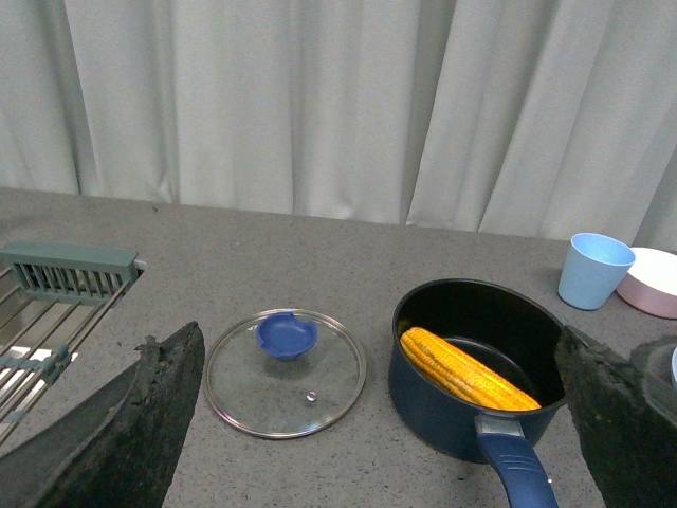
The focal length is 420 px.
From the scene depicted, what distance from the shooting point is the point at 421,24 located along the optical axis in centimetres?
57.0

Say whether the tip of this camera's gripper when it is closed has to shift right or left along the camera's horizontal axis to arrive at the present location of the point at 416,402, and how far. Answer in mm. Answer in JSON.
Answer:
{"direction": "right", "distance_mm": 57}

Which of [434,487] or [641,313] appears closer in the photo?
[434,487]

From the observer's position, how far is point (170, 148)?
2.315 feet

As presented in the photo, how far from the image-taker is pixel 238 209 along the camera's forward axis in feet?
2.44

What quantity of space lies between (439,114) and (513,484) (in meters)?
0.49

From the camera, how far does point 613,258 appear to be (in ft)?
1.84

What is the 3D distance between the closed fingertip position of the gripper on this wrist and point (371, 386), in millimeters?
353

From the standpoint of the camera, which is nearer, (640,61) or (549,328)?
(549,328)

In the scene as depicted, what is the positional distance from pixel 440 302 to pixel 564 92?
368 millimetres

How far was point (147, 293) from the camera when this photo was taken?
1.785 feet

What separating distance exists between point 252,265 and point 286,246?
71 mm

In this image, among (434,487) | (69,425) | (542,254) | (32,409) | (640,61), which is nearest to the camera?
(69,425)

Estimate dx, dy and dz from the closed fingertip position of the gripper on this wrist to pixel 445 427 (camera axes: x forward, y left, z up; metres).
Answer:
(0.251, -0.080, -0.120)

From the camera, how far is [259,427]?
1.264 feet

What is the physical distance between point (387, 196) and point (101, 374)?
479 mm

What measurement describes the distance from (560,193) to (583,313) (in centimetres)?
22.3

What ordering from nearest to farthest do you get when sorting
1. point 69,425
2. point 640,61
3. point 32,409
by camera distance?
point 69,425 → point 32,409 → point 640,61

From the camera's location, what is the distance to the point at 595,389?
3.32 inches

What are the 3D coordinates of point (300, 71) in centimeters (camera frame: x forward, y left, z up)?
(61.7, 5.5, 27.9)

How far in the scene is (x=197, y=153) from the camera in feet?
2.27

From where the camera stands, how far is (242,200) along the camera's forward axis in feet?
2.41

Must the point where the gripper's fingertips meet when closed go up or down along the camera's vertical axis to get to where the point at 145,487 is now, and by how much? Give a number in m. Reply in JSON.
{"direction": "down", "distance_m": 0.022}

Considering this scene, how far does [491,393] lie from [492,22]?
1.563ft

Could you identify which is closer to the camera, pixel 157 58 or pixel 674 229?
pixel 157 58

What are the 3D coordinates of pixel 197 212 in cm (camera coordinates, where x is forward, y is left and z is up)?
(72.8, 24.3, 8.5)

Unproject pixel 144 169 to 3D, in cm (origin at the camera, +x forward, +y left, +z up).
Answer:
(71.9, 33.2, 15.6)
